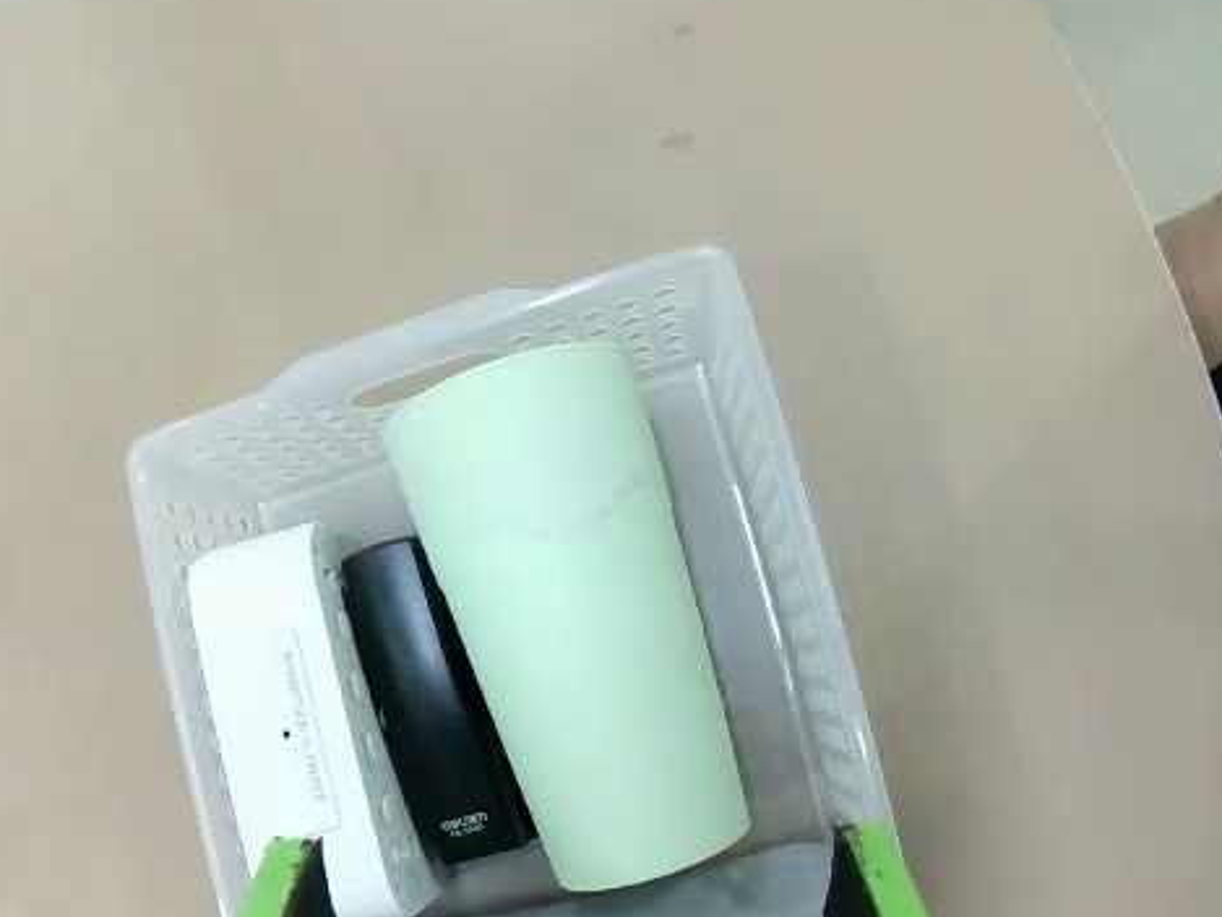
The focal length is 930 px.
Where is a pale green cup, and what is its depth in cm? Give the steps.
Location: (525, 459)
Edges: (473, 658), (688, 577)
Span in the image = √((688 - 473)² + (658 - 577)²) = 230 px
Actual span ≈ 6.7 cm
Depth = focal length · actual span / span in the image = 930 · 6.7 / 230 = 27.1 cm
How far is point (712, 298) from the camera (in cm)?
26.3
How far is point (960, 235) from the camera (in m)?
0.310
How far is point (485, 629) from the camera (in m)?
0.265
